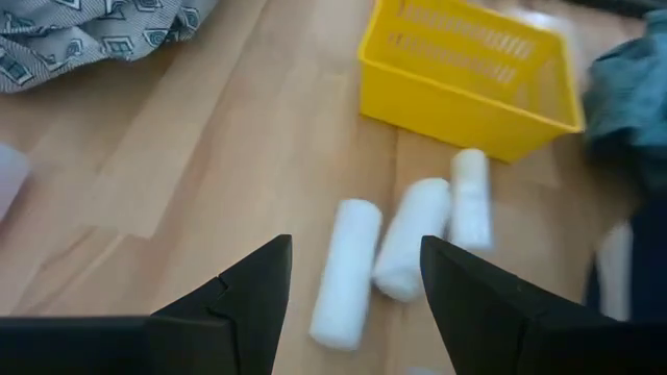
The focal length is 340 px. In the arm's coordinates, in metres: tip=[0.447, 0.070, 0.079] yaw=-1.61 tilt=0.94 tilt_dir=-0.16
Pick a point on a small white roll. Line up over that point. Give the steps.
Small white roll: at (344, 298)
Going straight down, the gripper lands at: (329, 304)
Error right in the picture ≈ 0.008 m
Error up in the picture ≈ 0.003 m
Picture right, in the arm's axes = (cos(yaw), sin(yaw)) = (cos(-1.61), sin(-1.61)) = (-0.039, -0.999)
Picture up, in the arm's axes = (-sin(yaw), cos(yaw)) = (0.999, -0.039)
Move = error right * picture right + error up * picture up = 0.008 * (-0.039, -0.999) + 0.003 * (0.999, -0.039) = (0.003, -0.008) m
Target = tip + move = (0.447, 0.070) + (0.003, -0.008) = (0.450, 0.062) m
Length of the move = sqrt(0.003^2 + (-0.008)^2) = 0.009 m
Lined up to begin with (within 0.02 m)? 0.009 < 0.02, so yes
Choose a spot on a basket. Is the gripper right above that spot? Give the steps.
Basket: at (469, 82)
Going straight down, the gripper lands at: (329, 304)
Error right in the picture ≈ 0.127 m
Error up in the picture ≈ 0.200 m
Picture right, in the arm's axes = (cos(yaw), sin(yaw)) = (cos(-1.61), sin(-1.61)) = (-0.039, -0.999)
Picture up, in the arm's axes = (-sin(yaw), cos(yaw)) = (0.999, -0.039)
Move = error right * picture right + error up * picture up = 0.127 * (-0.039, -0.999) + 0.200 * (0.999, -0.039) = (0.195, -0.135) m
Target = tip + move = (0.447, 0.070) + (0.195, -0.135) = (0.642, -0.065) m
Length of the move = sqrt(0.195^2 + (-0.135)^2) = 0.237 m
Lined up (within 0.02 m)? 0.237 >= 0.02, so no
